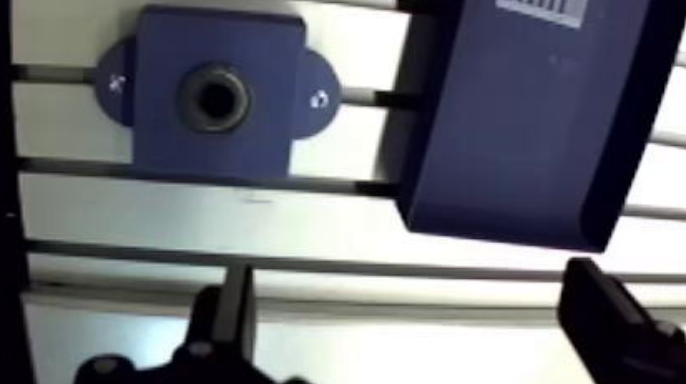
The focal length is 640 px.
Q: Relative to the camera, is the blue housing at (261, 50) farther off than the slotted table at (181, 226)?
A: nope
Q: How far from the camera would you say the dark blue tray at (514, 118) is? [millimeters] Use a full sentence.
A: From the viewpoint of this photo, the dark blue tray at (514, 118) is 328 mm away.
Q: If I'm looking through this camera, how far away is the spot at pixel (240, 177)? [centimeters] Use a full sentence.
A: The distance between the lens and the spot at pixel (240, 177) is 29.9 cm.
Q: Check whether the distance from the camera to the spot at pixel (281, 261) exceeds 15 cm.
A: yep
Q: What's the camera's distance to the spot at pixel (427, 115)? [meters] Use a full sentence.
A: In camera coordinates, the spot at pixel (427, 115) has a depth of 0.304 m.
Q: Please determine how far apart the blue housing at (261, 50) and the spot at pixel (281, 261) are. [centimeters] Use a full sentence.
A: The blue housing at (261, 50) and the spot at pixel (281, 261) sit about 13.3 cm from each other.
